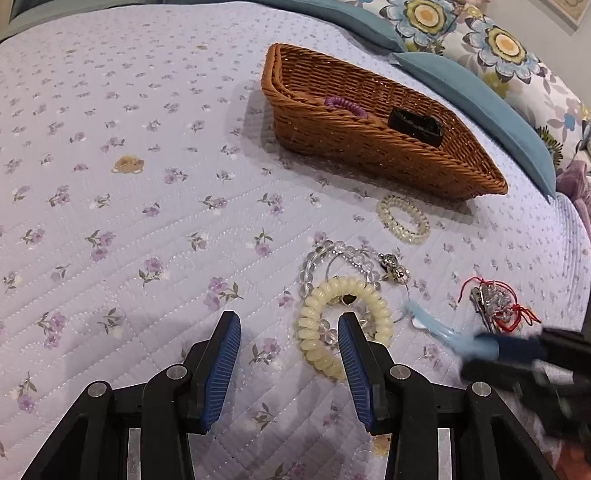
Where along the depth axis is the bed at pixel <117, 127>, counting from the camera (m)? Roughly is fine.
around 0.18 meters

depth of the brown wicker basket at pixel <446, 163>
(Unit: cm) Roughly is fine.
around 22 centimeters

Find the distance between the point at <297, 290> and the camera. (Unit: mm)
around 152 millimeters

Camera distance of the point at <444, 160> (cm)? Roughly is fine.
around 22 centimeters

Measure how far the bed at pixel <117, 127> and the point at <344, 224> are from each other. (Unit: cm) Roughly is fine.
around 20 centimeters

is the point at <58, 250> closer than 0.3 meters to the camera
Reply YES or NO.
YES

